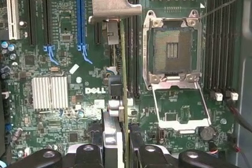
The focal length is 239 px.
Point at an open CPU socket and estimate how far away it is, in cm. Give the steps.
Position in the image: (173, 51)
Endpoints: (169, 18), (179, 131)
Apparent size = √((179 − 169)² + (131 − 18)²) = 113 px
Actual size ≈ 13.7 cm
Distance from the camera = focal length × actual size / apparent size = 239 × 13.7 / 113 = 29.0 cm
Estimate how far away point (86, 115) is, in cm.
31.4
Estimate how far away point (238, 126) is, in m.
0.32
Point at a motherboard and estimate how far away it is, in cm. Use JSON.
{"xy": [59, 32], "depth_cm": 29.7}
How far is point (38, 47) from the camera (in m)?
0.30
